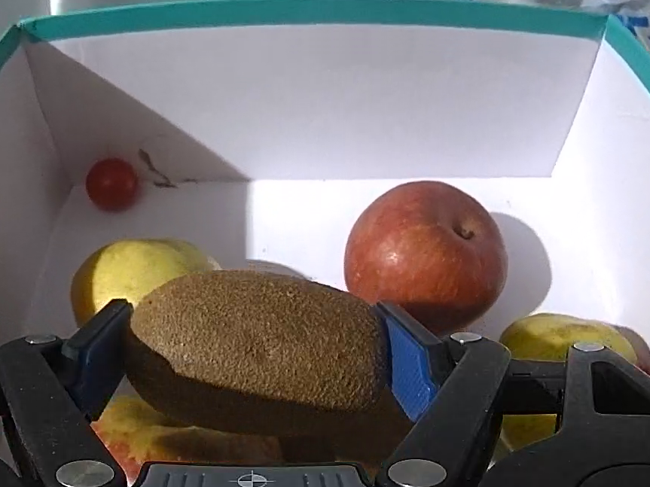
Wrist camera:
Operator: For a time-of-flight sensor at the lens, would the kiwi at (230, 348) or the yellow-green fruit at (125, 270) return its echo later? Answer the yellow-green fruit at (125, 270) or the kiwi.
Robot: The yellow-green fruit
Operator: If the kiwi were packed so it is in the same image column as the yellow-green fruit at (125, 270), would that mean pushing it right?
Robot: No
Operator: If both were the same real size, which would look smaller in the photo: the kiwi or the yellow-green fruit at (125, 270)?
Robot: The yellow-green fruit
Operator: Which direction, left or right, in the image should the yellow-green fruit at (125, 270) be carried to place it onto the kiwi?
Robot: Right
